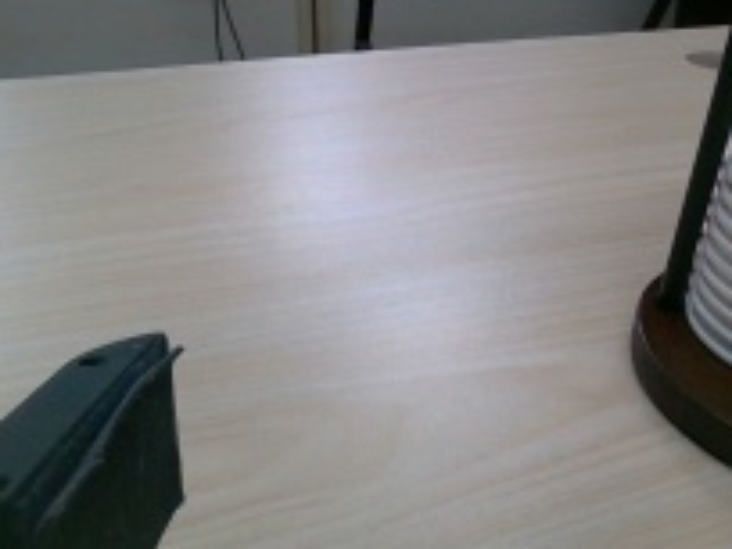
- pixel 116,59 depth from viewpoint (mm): 1492
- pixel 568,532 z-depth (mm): 166
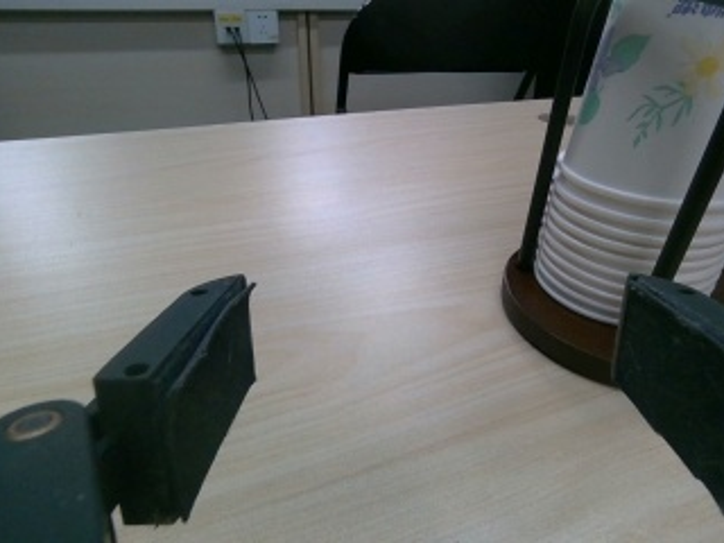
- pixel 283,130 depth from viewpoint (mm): 463
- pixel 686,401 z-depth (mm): 73
